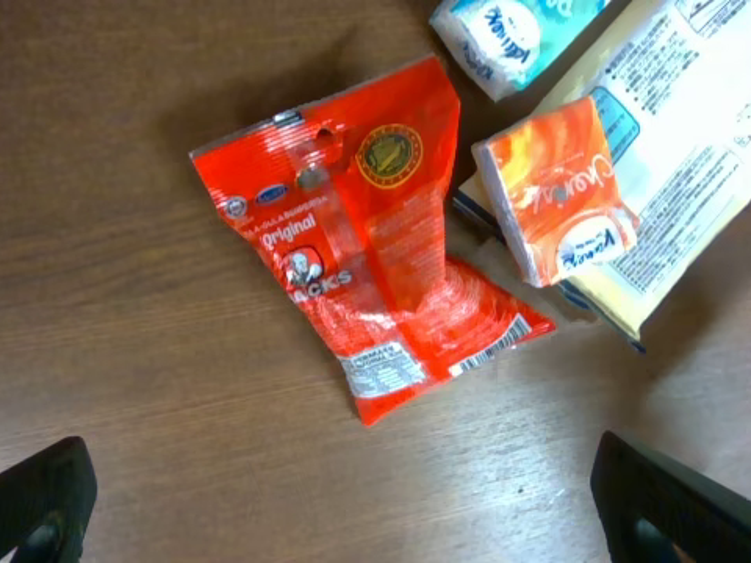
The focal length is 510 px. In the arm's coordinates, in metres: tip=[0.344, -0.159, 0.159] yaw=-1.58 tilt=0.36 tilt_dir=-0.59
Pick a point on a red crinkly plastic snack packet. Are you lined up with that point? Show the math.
Red crinkly plastic snack packet: at (326, 180)
Going straight down, the gripper lands at: (279, 296)
Offset right in the image ≈ 0.017 m
Offset up in the image ≈ 0.057 m
Image right, in the arm's axes = (cos(yaw), sin(yaw)) = (cos(-1.58), sin(-1.58)) = (-0.009, -1.000)
Image up, in the arm's axes = (-sin(yaw), cos(yaw)) = (1.000, -0.009)
Move = offset right × image right + offset up × image up = 0.017 × (-0.009, -1.000) + 0.057 × (1.000, -0.009) = (0.057, -0.018) m
New position = tip + move = (0.344, -0.159) + (0.057, -0.018) = (0.401, -0.177) m
Length of the move = √(0.057² + (-0.018)²) = 0.060 m
Lined up (within 0.02 m)? 0.060 ≥ 0.02, so no
